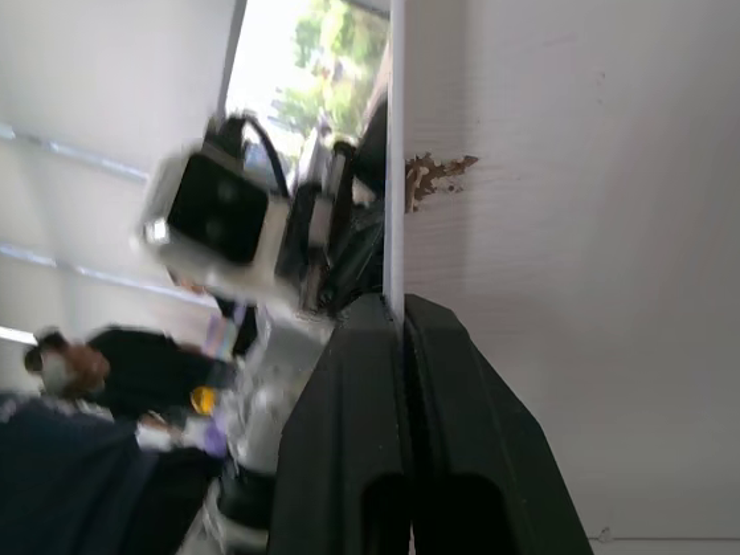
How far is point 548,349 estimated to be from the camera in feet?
0.381

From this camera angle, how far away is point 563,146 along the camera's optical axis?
11.8cm

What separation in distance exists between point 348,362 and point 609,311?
0.071 meters

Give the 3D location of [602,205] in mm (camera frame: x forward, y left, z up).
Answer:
(118, -52, 16)

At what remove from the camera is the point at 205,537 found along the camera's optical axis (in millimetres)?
362

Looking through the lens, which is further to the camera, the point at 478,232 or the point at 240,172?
the point at 240,172

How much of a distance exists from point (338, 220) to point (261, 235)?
3.3cm

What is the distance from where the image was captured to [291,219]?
0.672 feet

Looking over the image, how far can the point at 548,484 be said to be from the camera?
0.062 meters

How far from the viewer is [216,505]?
0.335 metres

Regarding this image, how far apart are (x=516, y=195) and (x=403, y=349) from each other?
0.051 meters

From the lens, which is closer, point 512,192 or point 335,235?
point 512,192

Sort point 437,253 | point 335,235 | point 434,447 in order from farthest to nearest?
point 335,235
point 437,253
point 434,447

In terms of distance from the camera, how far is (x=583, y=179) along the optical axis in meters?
0.118

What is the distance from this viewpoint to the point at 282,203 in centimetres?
21.6

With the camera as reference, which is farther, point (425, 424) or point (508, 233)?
point (508, 233)

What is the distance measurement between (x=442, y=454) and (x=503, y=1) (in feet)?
0.318

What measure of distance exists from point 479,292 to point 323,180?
112 millimetres

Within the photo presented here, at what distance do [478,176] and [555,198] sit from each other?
0.021m

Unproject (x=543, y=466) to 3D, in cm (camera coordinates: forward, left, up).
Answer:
(6.4, -2.1, -2.3)

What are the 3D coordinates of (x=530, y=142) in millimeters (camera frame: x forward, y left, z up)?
(115, -35, 30)

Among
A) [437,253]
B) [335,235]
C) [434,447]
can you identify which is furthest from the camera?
[335,235]

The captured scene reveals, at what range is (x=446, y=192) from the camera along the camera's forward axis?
0.107 m
